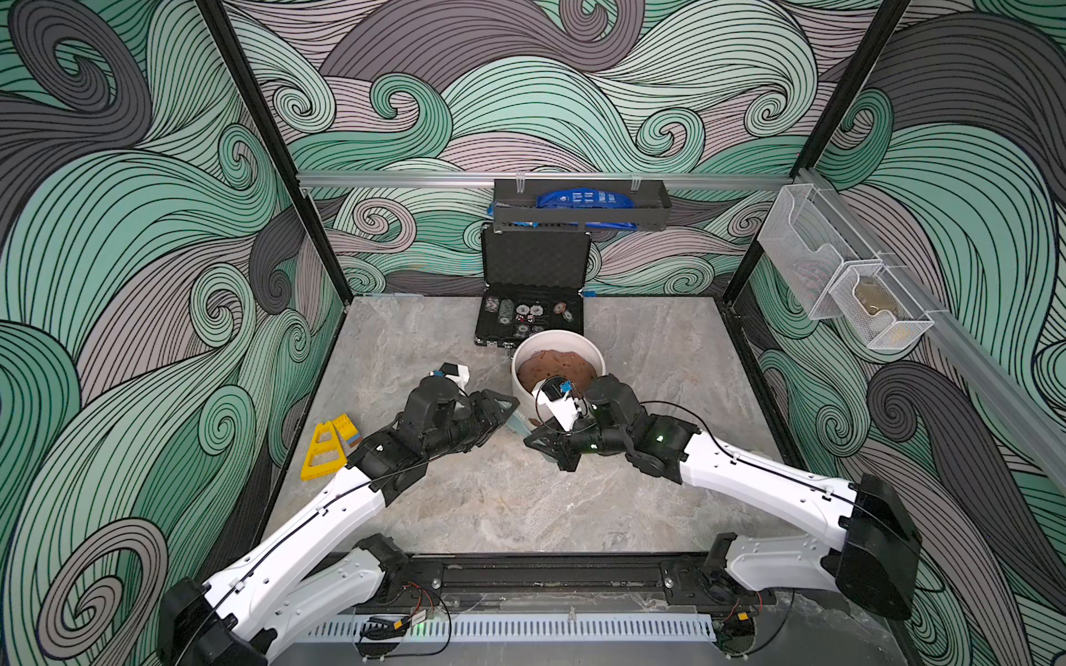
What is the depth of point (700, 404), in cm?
100.3
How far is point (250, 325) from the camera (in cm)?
83.8
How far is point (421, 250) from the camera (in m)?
1.15
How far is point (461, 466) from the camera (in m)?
0.90
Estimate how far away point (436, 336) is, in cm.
113.6
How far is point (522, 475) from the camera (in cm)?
88.3
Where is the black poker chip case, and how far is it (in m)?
(534, 278), 1.179 m
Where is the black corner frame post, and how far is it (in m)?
(336, 278), 1.195 m
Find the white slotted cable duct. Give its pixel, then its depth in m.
(517, 627), 0.710 m
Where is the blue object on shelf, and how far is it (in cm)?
(546, 200), 94.9 cm
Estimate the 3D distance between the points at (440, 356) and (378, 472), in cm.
59.8
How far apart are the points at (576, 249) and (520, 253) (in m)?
0.15
